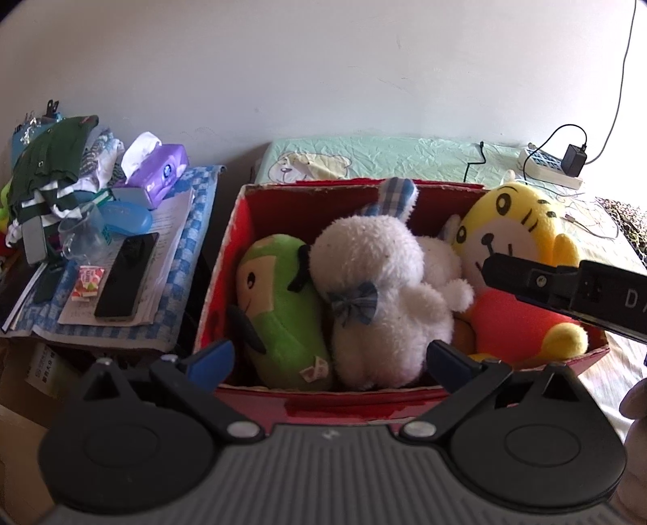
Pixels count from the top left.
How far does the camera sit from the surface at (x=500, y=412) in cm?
around 6.1 cm
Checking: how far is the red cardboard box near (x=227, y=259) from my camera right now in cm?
around 21.3 cm
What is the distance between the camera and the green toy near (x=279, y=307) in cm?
around 19.6 cm
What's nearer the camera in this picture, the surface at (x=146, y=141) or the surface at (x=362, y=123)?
the surface at (x=146, y=141)
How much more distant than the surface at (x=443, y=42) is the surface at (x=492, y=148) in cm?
around 15.5 cm
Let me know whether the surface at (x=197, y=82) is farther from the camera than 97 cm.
no
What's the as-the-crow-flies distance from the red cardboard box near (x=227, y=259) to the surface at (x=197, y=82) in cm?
around 51.3 cm
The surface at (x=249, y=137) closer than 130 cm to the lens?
yes
